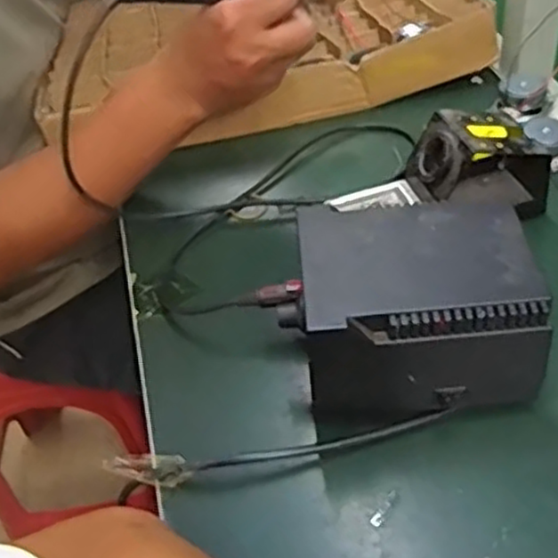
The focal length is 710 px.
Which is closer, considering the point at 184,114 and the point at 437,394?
the point at 437,394

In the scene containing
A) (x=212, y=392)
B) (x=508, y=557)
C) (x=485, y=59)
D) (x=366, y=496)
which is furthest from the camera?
(x=485, y=59)

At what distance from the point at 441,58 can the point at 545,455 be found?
16.94 inches

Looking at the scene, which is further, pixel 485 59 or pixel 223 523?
pixel 485 59

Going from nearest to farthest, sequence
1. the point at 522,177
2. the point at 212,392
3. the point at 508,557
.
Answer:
the point at 508,557
the point at 212,392
the point at 522,177

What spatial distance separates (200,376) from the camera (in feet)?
1.600

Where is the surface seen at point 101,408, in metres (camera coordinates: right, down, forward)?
(-0.241, 0.178, 0.969)

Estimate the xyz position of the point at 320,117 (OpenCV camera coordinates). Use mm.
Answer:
(42, -158, 711)

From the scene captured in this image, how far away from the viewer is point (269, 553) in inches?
15.44

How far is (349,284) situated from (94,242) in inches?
19.74

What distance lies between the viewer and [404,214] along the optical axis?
44.6 centimetres

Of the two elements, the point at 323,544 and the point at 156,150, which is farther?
the point at 156,150

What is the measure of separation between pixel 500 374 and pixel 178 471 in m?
0.202

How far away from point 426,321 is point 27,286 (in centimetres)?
56.7

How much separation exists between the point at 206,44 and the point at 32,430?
1085 mm

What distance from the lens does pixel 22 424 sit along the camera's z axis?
141.9cm

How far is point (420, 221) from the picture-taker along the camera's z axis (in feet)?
1.442

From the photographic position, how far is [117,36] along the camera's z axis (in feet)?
2.552

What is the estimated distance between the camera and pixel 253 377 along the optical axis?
0.476m

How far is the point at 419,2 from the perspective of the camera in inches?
29.01

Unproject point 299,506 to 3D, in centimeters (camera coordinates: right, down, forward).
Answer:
(1.2, 13.4, 40.6)

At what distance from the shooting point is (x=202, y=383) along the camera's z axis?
0.485 metres

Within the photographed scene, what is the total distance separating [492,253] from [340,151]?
11.36 inches
